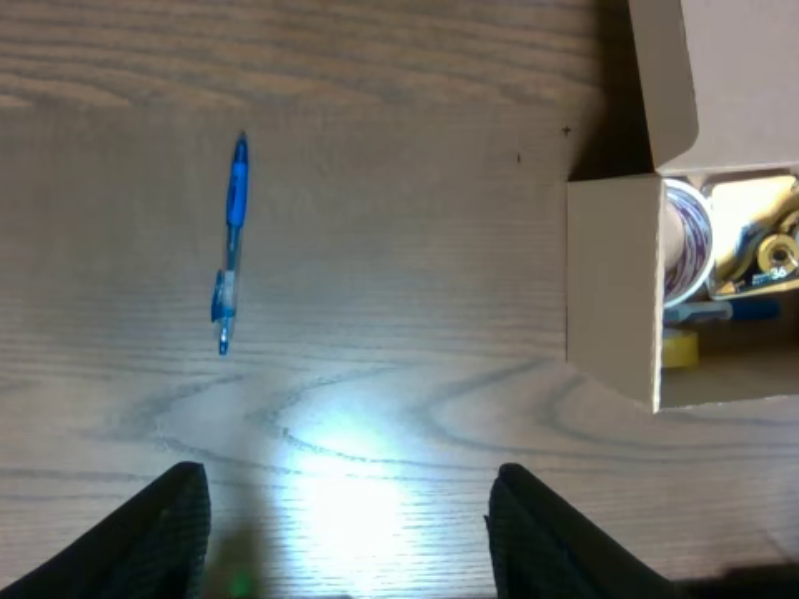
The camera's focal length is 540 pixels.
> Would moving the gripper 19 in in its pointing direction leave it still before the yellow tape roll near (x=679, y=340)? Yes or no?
no
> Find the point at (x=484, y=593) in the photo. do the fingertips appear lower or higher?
higher
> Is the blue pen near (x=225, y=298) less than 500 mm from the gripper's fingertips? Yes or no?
yes
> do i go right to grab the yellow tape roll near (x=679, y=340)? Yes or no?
yes
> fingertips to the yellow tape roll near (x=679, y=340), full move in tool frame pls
right: 8.7 in, down: 4.2 in, forward: 9.3 in
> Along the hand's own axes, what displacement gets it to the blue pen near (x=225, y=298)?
left: 3.2 in, down: 3.5 in, forward: 10.2 in
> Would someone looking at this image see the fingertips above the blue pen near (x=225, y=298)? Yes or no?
no
